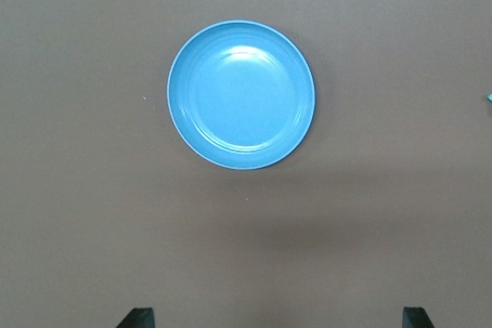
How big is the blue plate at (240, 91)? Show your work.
Real size: about 19.8 cm
Edges: (188, 41), (294, 147)
Apparent size = sqrt((294 - 188)^2 + (147 - 41)^2) = 150 px
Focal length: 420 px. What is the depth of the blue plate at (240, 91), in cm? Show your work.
Depth = focal length * real size / apparent size = 420 * 19.8 / 150 = 55.4 cm
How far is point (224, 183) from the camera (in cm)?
60.8
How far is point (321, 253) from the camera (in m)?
0.629
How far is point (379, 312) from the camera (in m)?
0.648
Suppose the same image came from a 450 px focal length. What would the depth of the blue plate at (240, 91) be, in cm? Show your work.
Depth = focal length * real size / apparent size = 450 * 19.8 / 150 = 59.4 cm
